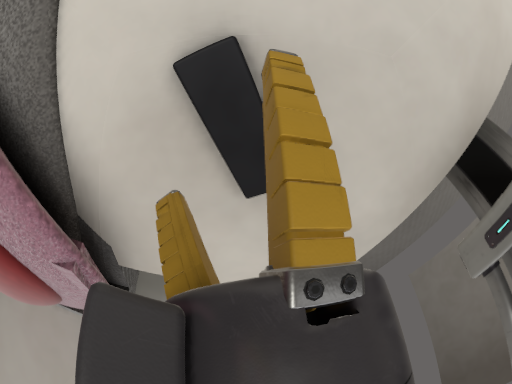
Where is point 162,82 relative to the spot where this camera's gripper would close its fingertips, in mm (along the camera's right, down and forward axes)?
(-89, -88, 20)

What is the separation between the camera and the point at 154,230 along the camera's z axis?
314mm

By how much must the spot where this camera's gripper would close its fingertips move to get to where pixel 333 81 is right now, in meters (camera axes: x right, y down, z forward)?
(0.081, -0.096, 0.033)

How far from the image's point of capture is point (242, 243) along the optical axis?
0.36 meters

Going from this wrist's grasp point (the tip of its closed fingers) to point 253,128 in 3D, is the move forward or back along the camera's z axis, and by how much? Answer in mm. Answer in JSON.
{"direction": "forward", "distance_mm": 48}

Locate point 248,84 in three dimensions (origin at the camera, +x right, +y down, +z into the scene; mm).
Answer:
(-7, -93, 157)

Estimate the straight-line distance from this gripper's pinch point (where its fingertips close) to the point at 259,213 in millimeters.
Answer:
171

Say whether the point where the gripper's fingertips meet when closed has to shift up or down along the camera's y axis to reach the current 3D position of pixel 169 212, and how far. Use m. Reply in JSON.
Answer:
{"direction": "down", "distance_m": 0.031}

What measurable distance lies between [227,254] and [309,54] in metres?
0.36

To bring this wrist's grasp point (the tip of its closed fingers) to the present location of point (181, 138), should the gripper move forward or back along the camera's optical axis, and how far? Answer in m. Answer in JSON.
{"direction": "forward", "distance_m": 0.065}

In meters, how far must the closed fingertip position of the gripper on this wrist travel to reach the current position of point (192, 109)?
0.10

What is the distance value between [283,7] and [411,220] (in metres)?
1.81

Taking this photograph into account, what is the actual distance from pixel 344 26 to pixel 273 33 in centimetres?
7.1

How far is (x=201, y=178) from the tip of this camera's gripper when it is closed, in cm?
12.6

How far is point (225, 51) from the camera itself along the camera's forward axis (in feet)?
0.44

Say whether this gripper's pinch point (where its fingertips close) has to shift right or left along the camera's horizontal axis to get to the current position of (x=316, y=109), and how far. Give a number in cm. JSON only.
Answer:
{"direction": "right", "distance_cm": 2.2}

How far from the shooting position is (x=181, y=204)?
0.13 metres

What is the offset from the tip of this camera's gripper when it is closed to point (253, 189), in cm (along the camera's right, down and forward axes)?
(-0.2, 1.5, 10.3)

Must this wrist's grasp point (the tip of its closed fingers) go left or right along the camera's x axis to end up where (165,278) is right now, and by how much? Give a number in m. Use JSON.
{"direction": "left", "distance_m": 0.045}

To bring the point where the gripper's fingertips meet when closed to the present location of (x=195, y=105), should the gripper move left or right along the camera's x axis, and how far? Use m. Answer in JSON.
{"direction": "left", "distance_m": 0.054}
